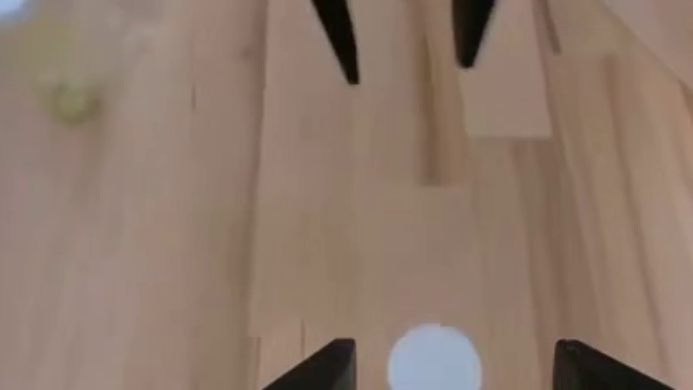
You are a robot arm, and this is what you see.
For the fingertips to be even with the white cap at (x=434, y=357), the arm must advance 4 cm.
